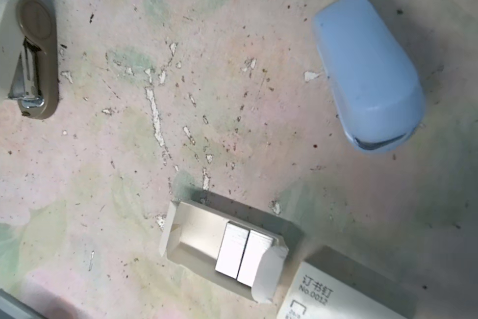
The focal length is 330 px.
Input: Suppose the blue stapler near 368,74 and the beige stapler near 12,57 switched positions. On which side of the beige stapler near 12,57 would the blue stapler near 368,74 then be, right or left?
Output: Left
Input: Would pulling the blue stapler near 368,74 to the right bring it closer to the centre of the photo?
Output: No
